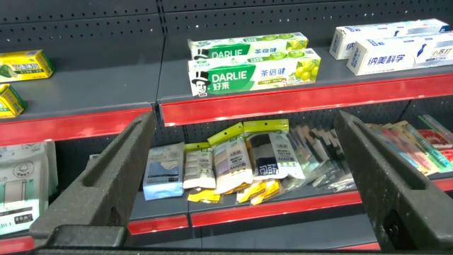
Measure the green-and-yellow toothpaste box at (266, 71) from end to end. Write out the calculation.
True size ≈ 22.2 cm
Opposite edges: (189, 79), (318, 66)
Size in the image = √((318 − 189)² + (79 − 66)²) = 130 px
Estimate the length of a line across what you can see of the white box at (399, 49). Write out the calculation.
True size ≈ 5.8 cm
Opposite edges: (398, 37), (401, 69)
Size in the image = √((401 − 398)² + (69 − 37)²) = 32 px
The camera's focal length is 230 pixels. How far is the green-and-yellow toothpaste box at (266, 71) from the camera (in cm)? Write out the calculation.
Depth = focal length × true size ÷ size in the image = 230 × 22.2 ÷ 130 = 39.3 cm
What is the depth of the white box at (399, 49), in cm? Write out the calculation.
Depth = focal length × true size ÷ size in the image = 230 × 5.8 ÷ 32 = 41.7 cm
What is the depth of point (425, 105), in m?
0.91
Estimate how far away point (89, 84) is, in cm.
44.3
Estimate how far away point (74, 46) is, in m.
0.56
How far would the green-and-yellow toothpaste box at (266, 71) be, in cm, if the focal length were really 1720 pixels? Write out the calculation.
Depth = focal length × true size ÷ size in the image = 1720 × 22.2 ÷ 130 = 293.7 cm
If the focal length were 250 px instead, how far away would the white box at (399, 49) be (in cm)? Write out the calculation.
Depth = focal length × true size ÷ size in the image = 250 × 5.8 ÷ 32 = 45.3 cm
